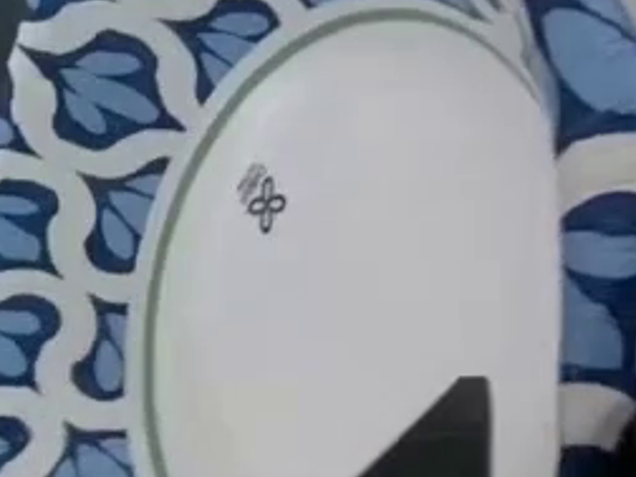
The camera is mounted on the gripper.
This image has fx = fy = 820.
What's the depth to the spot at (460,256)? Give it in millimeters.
147 mm.
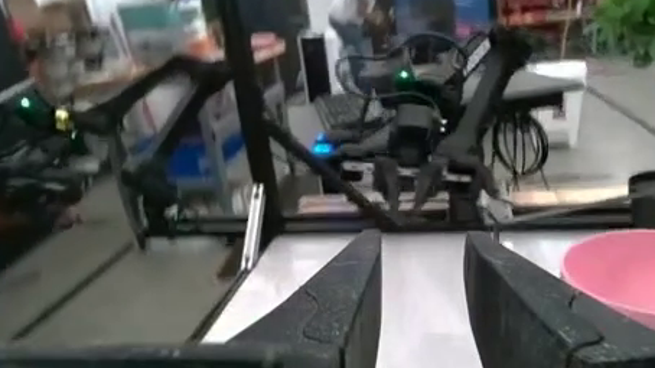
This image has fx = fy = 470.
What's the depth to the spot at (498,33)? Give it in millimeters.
769 mm.
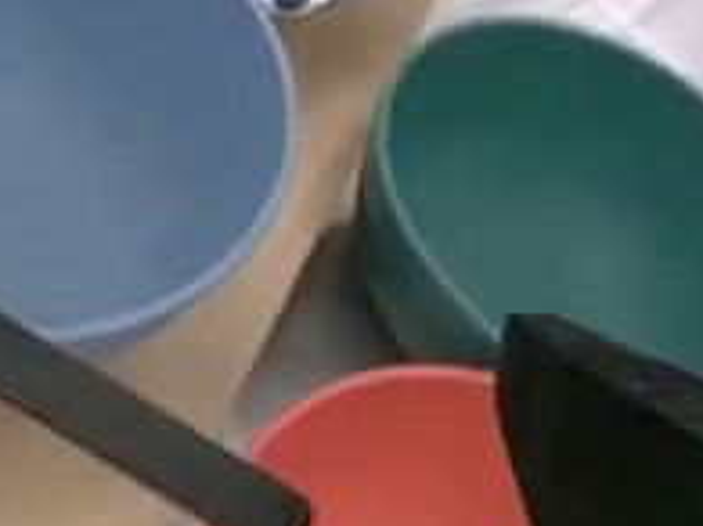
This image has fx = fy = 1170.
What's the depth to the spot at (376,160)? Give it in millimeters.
365 mm.
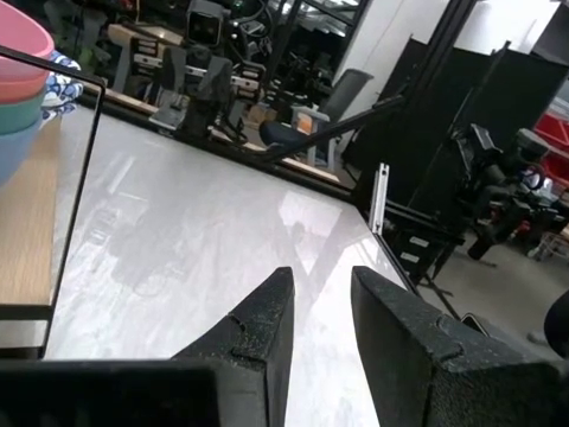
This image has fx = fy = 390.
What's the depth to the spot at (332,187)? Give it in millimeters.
875 mm.
